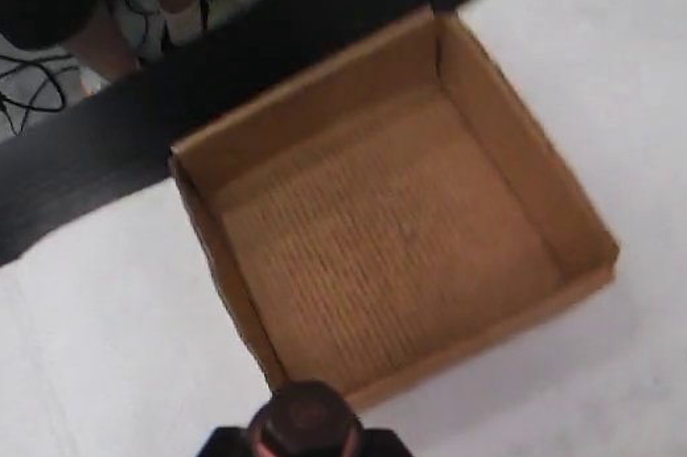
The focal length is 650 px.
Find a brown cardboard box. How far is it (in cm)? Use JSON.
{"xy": [389, 215], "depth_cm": 38.4}
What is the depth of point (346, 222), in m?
0.38
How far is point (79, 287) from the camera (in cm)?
37.7
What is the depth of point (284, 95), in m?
0.35
